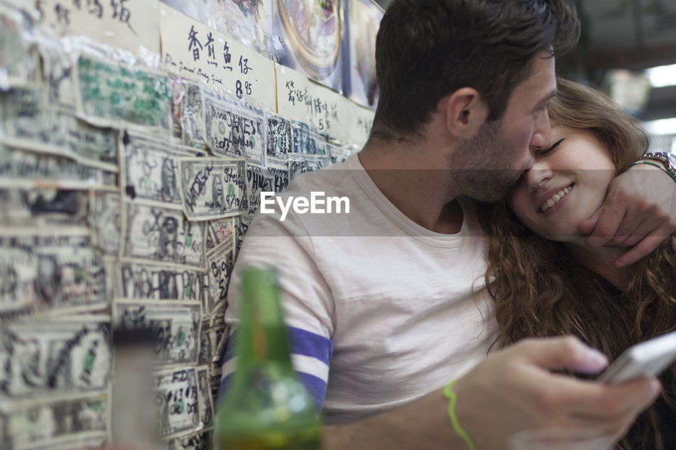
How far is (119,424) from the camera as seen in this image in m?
0.58

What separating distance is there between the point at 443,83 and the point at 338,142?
53 centimetres

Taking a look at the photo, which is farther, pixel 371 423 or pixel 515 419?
pixel 371 423

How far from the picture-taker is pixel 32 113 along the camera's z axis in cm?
85

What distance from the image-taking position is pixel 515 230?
1584mm

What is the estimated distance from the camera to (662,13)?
6.65 m

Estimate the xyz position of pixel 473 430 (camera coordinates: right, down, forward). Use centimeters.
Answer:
(19, 29, 92)

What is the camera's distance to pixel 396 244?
1.38 m

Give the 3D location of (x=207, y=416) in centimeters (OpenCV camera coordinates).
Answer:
(-23, 34, 119)

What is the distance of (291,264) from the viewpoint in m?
1.23

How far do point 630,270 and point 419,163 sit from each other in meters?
0.56

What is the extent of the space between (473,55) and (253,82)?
0.47 metres

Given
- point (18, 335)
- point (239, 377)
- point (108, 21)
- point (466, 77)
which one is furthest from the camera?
point (466, 77)

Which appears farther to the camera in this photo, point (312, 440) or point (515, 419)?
point (515, 419)

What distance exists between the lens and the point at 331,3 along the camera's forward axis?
1.84 m

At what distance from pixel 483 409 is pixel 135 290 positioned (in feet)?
1.78

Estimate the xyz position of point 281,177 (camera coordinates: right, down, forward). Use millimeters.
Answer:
(-130, -110, 1528)

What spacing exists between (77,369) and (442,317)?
76 cm

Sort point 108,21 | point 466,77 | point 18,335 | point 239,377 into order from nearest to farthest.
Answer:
point 239,377 < point 18,335 < point 108,21 < point 466,77

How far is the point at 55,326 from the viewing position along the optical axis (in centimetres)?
87

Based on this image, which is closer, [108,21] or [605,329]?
[108,21]

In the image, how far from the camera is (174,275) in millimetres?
1116

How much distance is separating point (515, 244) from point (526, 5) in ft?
1.78
